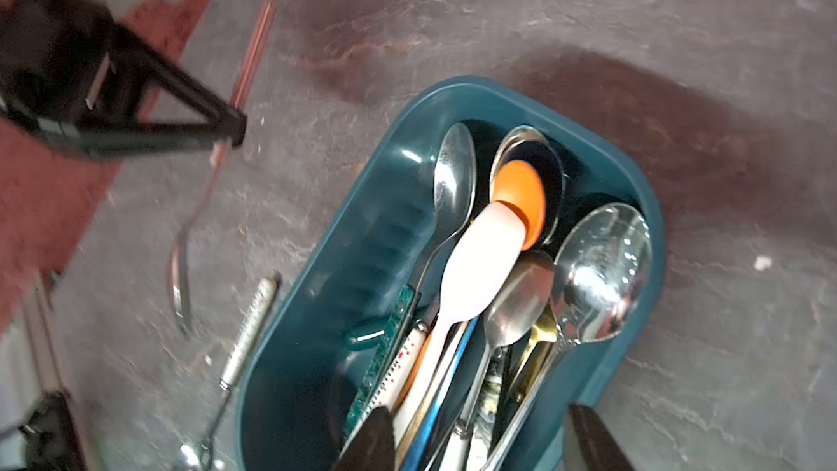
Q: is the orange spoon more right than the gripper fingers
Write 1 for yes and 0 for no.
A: 1
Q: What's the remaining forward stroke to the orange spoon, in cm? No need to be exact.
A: approx. 14 centimetres
